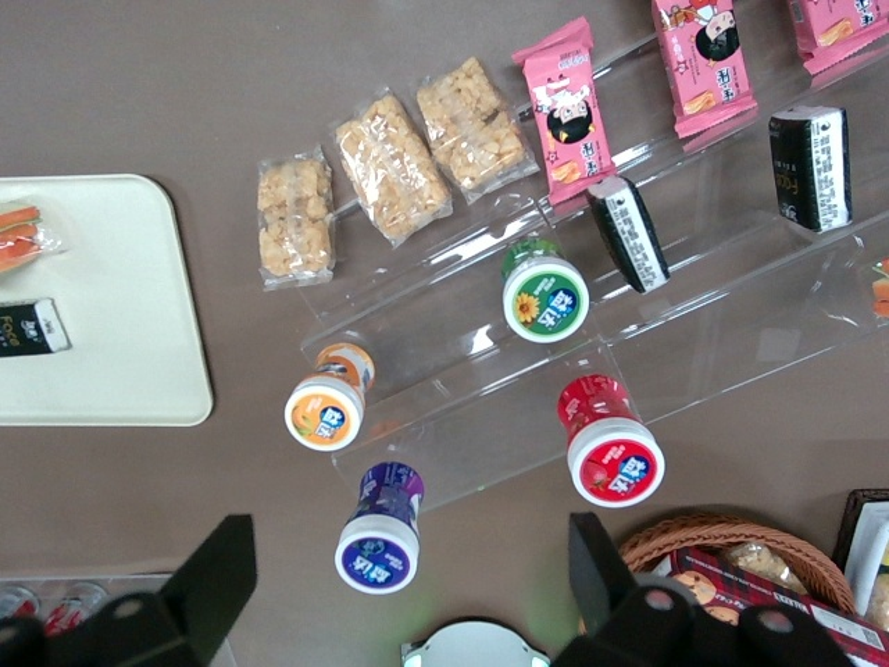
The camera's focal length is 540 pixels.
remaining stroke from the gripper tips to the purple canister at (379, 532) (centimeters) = 18.0
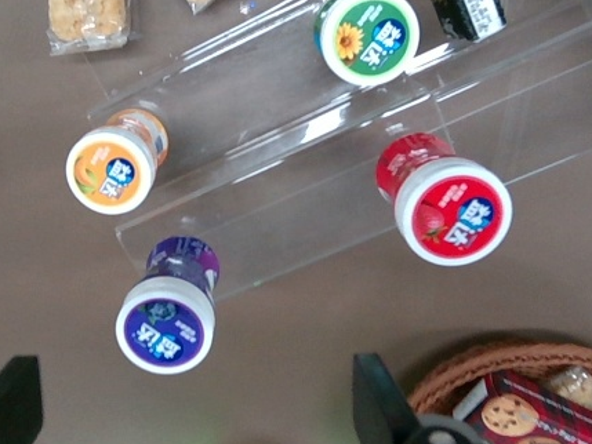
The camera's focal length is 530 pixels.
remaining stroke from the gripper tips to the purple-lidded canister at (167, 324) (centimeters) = 13.5
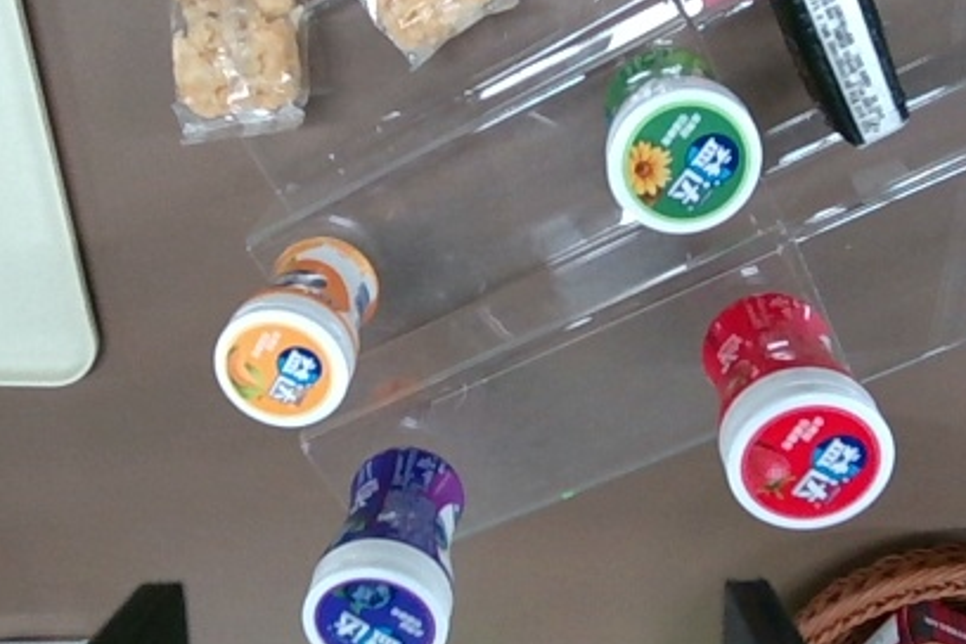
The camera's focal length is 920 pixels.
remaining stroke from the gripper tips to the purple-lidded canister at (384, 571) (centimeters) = 16.7
